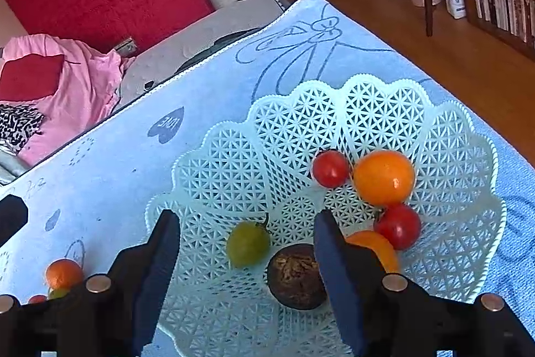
In the photo, is the dark round fruit near 296,280 right or left of the lattice basket near 457,125?

Left

If the lattice basket near 457,125 marks the destination, how far should the green tomato near 248,242 travel left/right, up/down and forward/back as the camera sees it?

13 cm right, then 8 cm up, then 4 cm back

Does the green tomato near 248,242 have a width above 1.2 cm? Yes or no?

Yes

